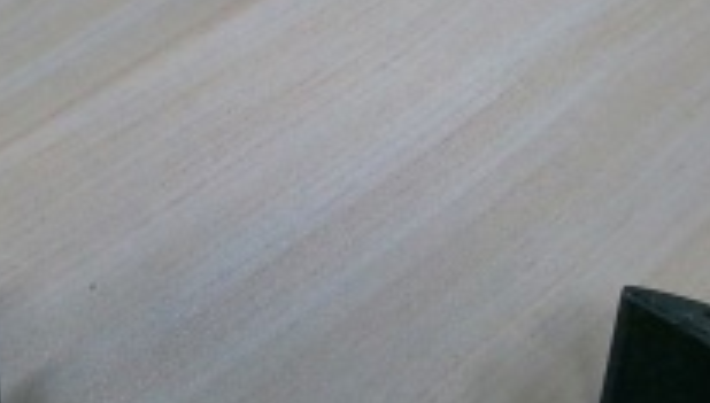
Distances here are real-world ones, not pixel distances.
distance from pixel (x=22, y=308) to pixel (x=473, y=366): 6.8 centimeters.
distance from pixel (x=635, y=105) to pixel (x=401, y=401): 7.2 centimeters.
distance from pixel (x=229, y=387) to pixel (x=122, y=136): 4.9 centimeters.
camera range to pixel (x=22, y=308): 10.6 centimeters.
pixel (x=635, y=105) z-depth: 14.5 centimeters.
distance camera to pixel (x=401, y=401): 10.7 centimeters.
